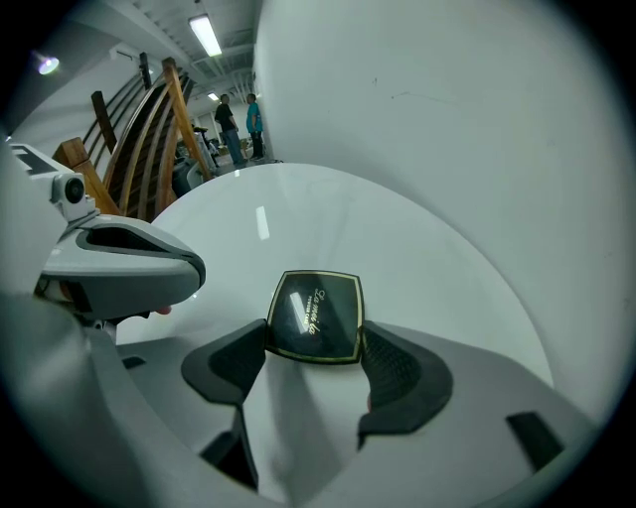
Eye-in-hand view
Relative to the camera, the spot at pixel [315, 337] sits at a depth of nine centimetres.
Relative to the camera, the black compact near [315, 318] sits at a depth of nine centimetres.
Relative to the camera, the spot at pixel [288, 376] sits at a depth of ten centimetres.
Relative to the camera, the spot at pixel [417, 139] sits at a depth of twenty centimetres.
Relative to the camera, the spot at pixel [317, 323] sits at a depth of nine centimetres.
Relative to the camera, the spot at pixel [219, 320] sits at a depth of fourteen centimetres.
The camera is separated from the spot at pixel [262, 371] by eleven centimetres.
